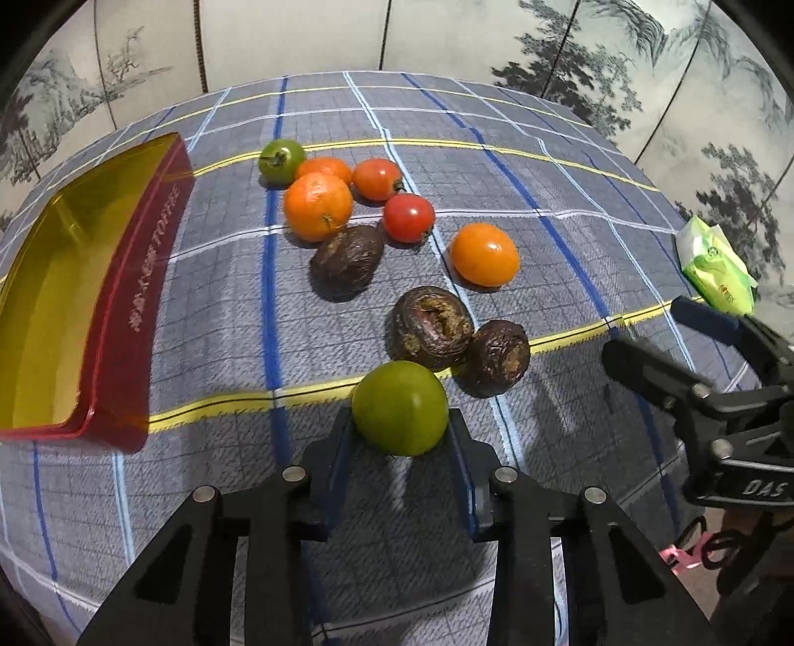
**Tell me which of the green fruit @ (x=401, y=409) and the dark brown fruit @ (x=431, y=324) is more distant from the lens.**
dark brown fruit

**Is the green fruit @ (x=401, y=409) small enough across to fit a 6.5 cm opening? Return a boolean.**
True

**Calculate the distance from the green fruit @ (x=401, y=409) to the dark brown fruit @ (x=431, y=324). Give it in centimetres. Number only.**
4.5

